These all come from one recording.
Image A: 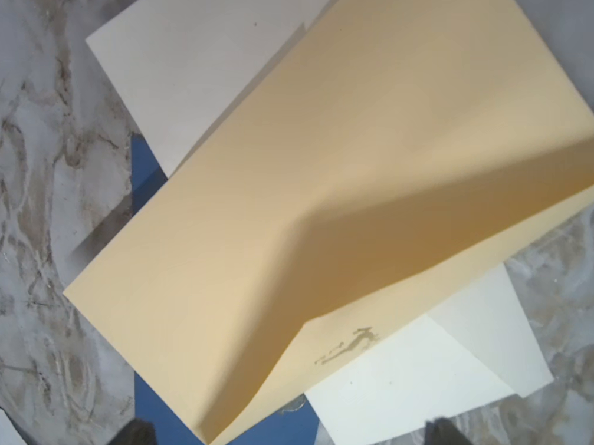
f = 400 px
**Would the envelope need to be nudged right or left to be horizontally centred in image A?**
Left.

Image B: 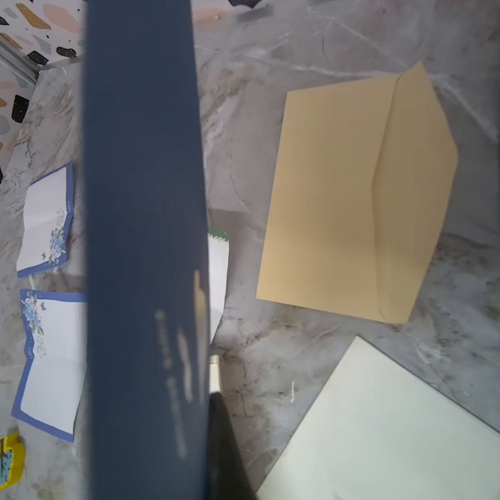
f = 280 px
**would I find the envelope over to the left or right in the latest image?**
Right.

